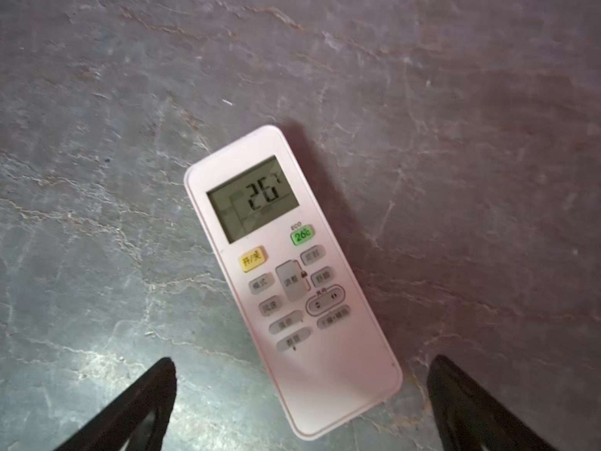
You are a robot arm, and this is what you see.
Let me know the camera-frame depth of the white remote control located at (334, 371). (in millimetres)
119 mm

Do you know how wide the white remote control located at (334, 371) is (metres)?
0.055 m

